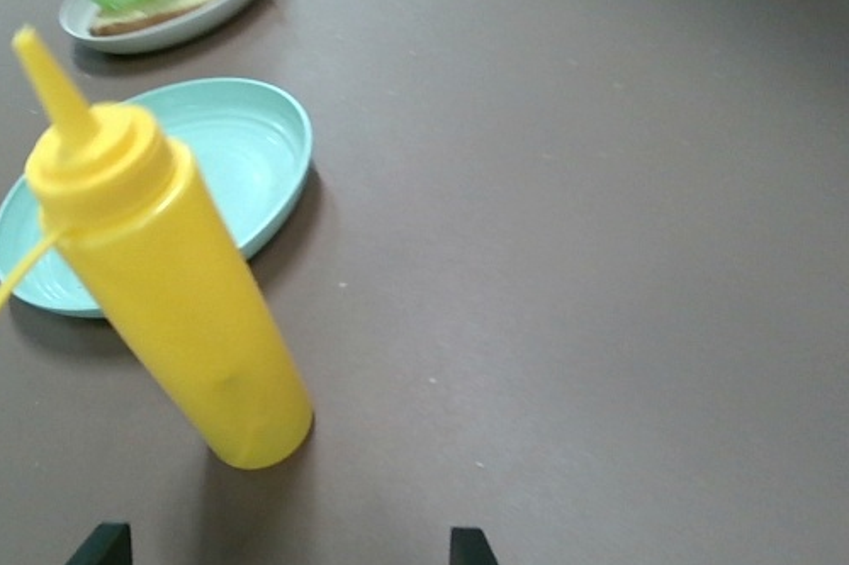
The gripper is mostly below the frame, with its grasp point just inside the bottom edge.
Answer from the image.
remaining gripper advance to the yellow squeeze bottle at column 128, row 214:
1.4 centimeters.
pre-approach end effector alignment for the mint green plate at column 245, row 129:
Left by 4.6 centimeters; up by 14.5 centimeters.
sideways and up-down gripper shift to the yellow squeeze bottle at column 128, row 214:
Left by 4.3 centimeters; up by 8.4 centimeters.
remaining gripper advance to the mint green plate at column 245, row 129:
27.4 centimeters.
